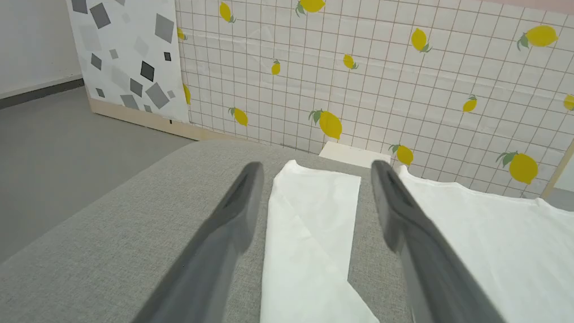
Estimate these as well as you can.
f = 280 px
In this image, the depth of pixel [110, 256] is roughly 25.5 cm.
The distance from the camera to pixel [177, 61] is 103.7 cm.
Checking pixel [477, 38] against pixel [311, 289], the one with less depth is pixel [311, 289].
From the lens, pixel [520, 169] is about 77.3 cm away.
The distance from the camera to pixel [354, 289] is 23.2 cm.
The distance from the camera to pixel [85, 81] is 127.6 cm.
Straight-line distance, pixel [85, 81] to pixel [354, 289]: 149.9 cm.
